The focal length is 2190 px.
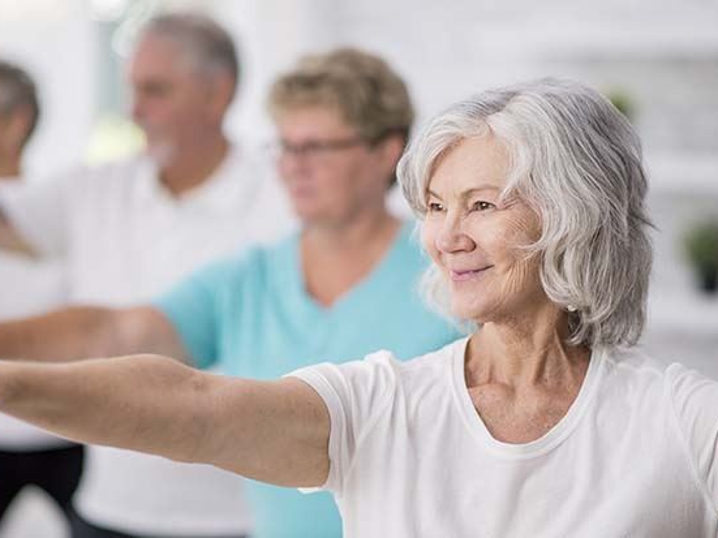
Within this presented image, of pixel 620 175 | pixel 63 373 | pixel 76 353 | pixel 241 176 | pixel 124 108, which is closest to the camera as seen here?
pixel 63 373

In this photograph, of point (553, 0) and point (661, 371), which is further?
point (553, 0)

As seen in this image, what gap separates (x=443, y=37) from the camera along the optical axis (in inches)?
287

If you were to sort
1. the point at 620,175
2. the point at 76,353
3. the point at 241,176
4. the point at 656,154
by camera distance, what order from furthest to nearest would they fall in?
1. the point at 656,154
2. the point at 241,176
3. the point at 76,353
4. the point at 620,175

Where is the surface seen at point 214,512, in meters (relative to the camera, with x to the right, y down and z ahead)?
(-0.26, 0.44, 3.91)

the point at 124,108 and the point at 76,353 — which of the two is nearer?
the point at 76,353

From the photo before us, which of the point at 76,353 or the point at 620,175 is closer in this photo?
the point at 620,175

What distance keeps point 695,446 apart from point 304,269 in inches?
49.6

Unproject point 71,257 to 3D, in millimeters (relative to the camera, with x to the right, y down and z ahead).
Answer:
(-587, -24, 4450)

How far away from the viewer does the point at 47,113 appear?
740 cm

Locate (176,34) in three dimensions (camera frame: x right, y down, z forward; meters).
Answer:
(-0.37, -0.47, 4.42)

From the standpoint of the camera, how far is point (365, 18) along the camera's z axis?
24.5 ft

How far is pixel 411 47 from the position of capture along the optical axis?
24.1 feet

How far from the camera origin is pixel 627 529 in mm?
2154

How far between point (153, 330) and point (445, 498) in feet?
3.43

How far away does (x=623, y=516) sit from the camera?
7.07 feet

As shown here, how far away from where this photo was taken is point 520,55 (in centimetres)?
694

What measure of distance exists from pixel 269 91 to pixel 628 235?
1298 millimetres

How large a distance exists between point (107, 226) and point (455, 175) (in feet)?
6.55

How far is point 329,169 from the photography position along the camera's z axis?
3.35 meters

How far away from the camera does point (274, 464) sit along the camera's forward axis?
213 centimetres

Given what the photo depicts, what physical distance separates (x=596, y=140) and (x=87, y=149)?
558 centimetres

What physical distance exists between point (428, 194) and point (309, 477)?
33 cm
